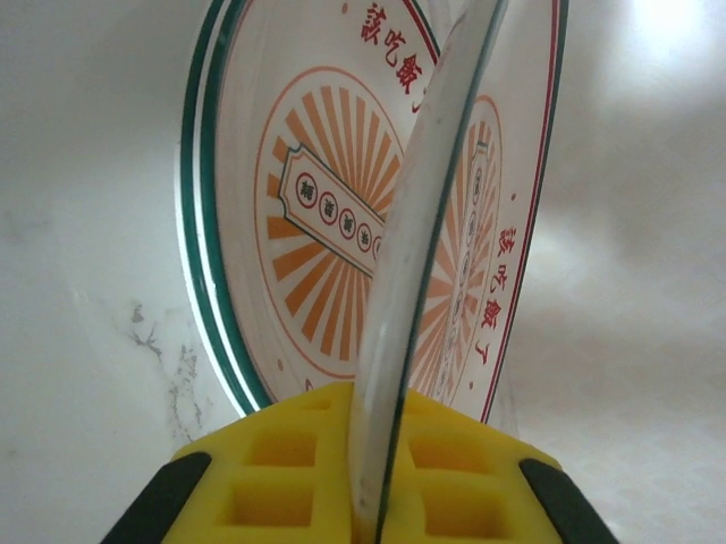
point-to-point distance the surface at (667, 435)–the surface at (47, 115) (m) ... 0.556
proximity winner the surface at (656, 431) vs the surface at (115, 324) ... surface at (115, 324)
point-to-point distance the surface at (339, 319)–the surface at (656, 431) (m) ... 0.445
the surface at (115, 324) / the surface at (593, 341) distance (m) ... 0.435
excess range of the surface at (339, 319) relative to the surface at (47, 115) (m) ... 0.074
